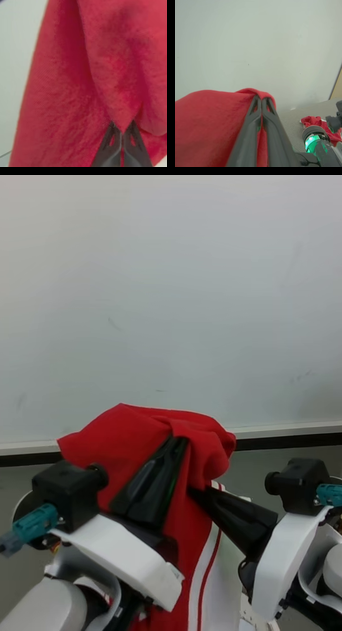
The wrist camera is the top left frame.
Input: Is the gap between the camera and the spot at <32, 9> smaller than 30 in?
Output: Yes
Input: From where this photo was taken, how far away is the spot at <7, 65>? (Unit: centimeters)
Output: Around 57.6 cm
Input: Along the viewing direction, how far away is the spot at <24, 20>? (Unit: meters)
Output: Around 0.587 m
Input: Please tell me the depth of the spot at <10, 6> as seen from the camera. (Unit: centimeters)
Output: Around 55.7 cm
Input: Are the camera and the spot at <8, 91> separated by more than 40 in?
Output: No
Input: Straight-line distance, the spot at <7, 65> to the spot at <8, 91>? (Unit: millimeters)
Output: Around 76 mm
